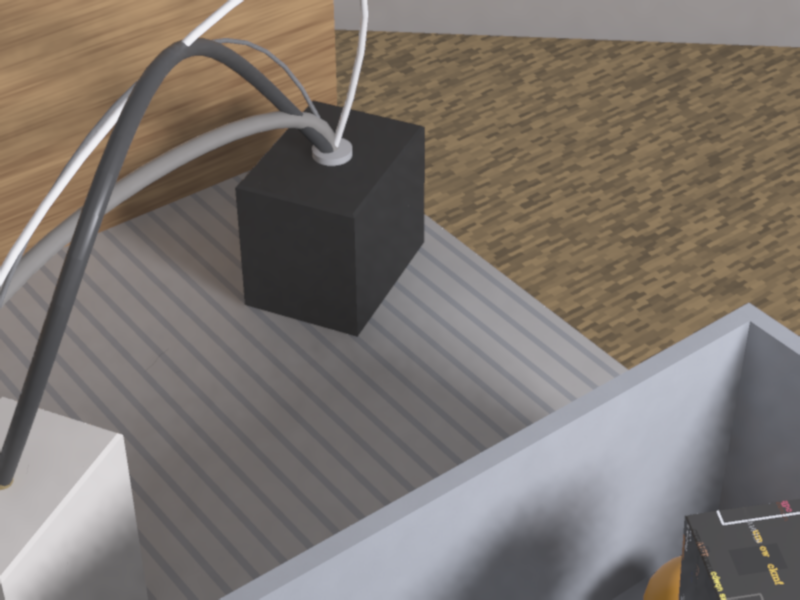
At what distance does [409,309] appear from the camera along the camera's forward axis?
1167mm

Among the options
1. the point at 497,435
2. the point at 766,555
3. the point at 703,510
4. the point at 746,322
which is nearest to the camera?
the point at 766,555

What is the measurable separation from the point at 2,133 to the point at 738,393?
0.538 m

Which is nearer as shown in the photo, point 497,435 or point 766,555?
point 766,555

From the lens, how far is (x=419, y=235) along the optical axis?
121.0cm

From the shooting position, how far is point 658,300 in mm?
2638

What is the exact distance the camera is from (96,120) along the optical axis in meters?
1.183

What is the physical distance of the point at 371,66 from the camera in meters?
3.199

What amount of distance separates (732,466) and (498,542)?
0.181m

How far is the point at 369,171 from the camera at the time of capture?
1115 mm

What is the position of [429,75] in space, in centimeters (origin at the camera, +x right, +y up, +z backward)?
(5.7, 43.1, -317.2)

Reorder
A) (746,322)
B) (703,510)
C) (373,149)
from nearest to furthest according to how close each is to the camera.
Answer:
(746,322) → (703,510) → (373,149)

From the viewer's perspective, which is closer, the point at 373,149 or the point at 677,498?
the point at 677,498

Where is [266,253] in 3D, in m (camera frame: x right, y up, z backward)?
(-0.091, 0.032, -1.129)

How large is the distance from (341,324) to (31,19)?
293 mm

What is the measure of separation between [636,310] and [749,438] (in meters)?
1.699

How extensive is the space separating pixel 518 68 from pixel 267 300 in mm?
2108

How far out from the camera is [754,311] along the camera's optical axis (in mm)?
896

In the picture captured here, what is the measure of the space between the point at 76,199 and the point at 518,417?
37.2cm

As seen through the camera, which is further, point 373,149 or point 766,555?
point 373,149

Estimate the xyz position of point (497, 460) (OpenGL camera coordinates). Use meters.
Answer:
(0.048, -0.079, -0.808)

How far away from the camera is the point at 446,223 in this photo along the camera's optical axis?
2.801 meters

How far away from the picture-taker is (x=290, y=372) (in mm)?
1115
